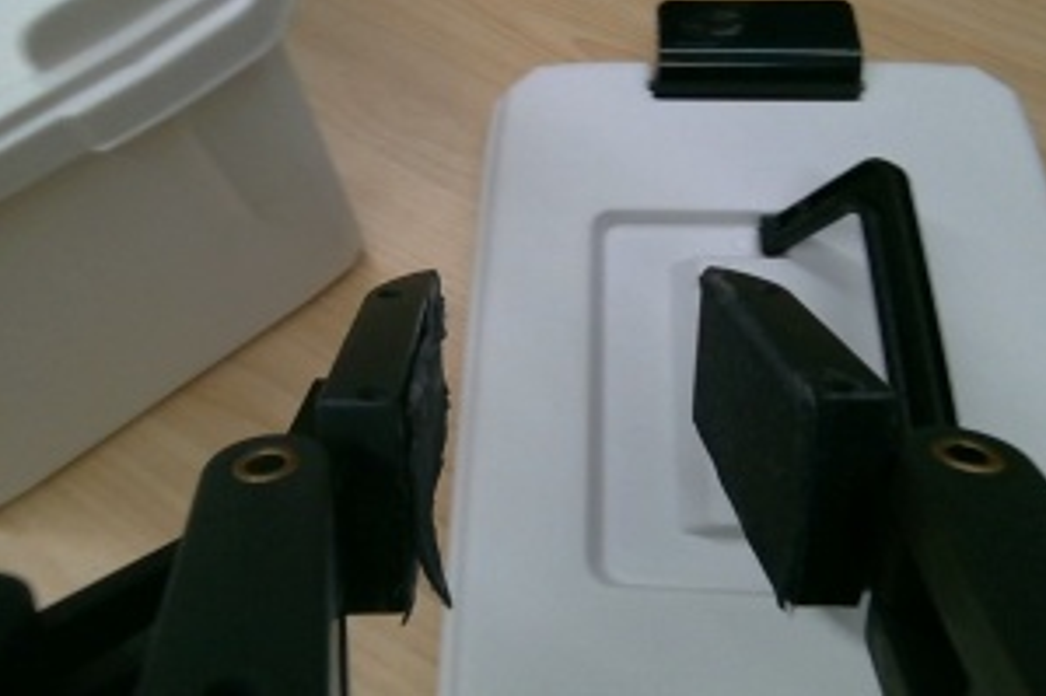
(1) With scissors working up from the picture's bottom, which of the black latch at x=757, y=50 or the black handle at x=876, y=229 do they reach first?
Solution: the black handle
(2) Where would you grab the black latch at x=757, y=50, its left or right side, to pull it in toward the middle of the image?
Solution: left
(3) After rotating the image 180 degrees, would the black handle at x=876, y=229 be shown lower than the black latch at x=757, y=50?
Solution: no
